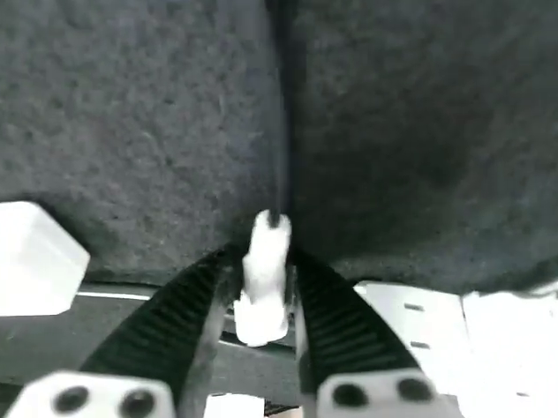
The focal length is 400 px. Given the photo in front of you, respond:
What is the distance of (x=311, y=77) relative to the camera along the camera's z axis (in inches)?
3.05

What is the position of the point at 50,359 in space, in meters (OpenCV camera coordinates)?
(-0.128, 0.084, 0.225)

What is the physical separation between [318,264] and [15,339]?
17.5cm

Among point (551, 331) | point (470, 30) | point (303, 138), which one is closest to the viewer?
point (470, 30)

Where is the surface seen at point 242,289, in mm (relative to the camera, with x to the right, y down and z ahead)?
(-11, 25, 124)

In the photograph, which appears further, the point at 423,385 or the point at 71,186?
the point at 71,186

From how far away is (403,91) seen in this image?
79 millimetres

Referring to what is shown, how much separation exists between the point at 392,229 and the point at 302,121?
0.047 metres

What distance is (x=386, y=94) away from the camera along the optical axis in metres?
0.080

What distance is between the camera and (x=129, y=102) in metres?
0.084

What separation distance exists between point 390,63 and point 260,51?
0.024 meters

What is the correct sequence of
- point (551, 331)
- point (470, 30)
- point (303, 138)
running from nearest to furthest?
point (470, 30) → point (303, 138) → point (551, 331)

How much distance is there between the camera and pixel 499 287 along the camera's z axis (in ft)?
0.456

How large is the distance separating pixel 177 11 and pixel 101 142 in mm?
39

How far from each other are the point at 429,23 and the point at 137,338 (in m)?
0.086

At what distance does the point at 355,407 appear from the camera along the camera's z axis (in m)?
0.074

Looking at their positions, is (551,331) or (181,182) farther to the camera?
(551,331)

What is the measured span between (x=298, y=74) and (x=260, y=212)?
1.76 inches

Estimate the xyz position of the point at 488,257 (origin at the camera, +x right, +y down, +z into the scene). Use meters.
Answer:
(0.064, 0.015, 0.125)

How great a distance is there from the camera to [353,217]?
0.112m

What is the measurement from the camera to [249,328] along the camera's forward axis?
129 mm

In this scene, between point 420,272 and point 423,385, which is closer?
point 423,385

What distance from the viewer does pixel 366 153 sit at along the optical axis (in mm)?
93
